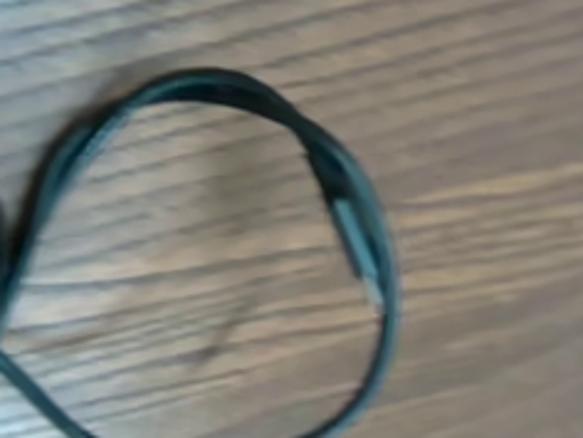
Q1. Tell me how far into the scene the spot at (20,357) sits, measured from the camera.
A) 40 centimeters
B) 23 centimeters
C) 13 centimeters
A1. B

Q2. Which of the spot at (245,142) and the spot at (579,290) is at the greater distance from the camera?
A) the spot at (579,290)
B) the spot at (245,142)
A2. A

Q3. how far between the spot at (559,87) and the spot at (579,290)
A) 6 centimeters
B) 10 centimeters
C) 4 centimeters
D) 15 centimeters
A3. B

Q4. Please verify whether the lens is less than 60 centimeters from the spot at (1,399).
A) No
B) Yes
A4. B

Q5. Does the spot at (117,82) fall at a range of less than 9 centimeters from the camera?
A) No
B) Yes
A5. A

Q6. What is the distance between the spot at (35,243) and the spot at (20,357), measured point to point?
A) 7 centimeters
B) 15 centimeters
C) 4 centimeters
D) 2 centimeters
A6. C

